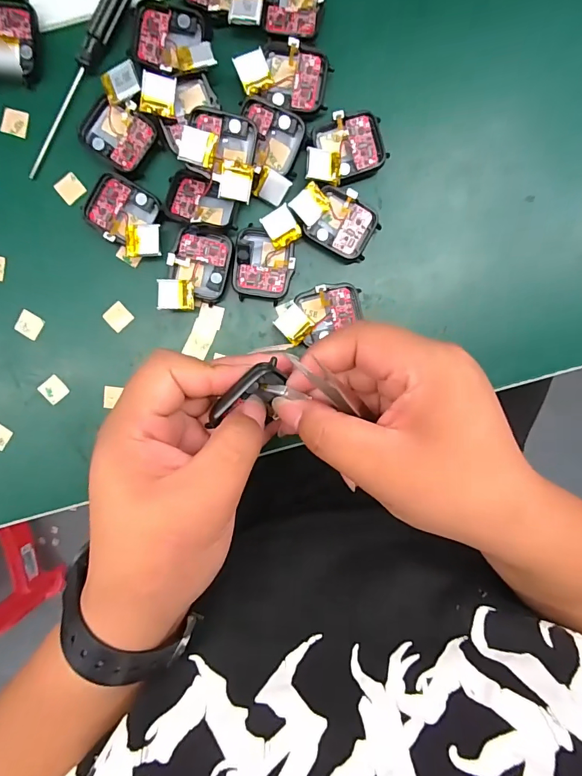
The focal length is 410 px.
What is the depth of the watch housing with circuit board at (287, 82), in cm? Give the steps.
Edge pixels: (234, 68), (331, 68)
Actual size ≈ 6.0 cm
Apparent size = 331 − 234 = 97 px
Depth = focal length × actual size / apparent size = 410 × 6.0 / 97 = 25.4 cm
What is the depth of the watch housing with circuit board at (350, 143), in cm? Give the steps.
Edge pixels: (333, 113), (378, 170)
Actual size ≈ 4.6 cm
Apparent size = √((378 − 333)² + (170 − 113)²) = 73 px
Depth = focal length × actual size / apparent size = 410 × 4.6 / 73 = 25.8 cm
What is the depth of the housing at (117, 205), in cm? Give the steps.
Edge pixels: (95, 185), (156, 222)
Actual size ≈ 4.6 cm
Apparent size = √((156 − 95)² + (222 − 185)²) = 71 px
Depth = focal length × actual size / apparent size = 410 × 4.6 / 71 = 26.6 cm
